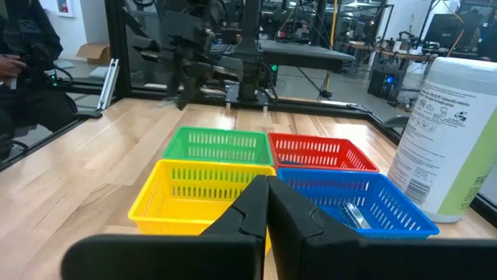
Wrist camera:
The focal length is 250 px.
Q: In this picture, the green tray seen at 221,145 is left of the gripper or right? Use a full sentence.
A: To reach the green tray seen at 221,145, the hand has to go left.
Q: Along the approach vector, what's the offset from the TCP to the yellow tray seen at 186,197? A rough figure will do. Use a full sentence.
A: Only counting the approach direction, the yellow tray seen at 186,197 is forward of the fingertip plane by 199 mm.
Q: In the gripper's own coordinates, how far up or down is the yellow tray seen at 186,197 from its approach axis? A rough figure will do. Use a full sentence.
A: The gripper's vertical error to the yellow tray seen at 186,197, expressed in its own frame, is 136 mm down.
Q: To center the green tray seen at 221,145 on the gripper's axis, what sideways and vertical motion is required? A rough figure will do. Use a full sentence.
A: In the gripper's own frame, pointing the fingers straight at the green tray seen at 221,145 calls for a shift of 55 mm to the left and 106 mm down.
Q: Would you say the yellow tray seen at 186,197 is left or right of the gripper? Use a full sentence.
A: Relative to the end effector, the yellow tray seen at 186,197 falls on the left.
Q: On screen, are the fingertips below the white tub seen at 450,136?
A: Yes.
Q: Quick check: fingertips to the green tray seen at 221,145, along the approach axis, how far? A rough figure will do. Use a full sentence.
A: For the fingertips to be even with the green tray seen at 221,145, the arm must advance 315 mm.
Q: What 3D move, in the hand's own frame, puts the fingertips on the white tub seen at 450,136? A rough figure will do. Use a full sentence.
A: In the end effector's own frame, reaching the white tub seen at 450,136 takes a move of 241 mm to the right, 46 mm down and 195 mm forward.
